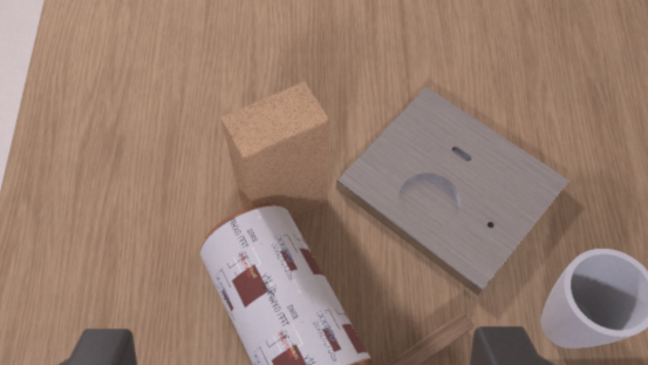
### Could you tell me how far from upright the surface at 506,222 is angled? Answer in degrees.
90

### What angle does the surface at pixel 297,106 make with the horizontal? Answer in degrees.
0

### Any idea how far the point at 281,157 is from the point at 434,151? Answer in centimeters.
14

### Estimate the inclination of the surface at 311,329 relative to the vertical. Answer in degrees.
80

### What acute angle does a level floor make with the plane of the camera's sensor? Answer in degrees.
28

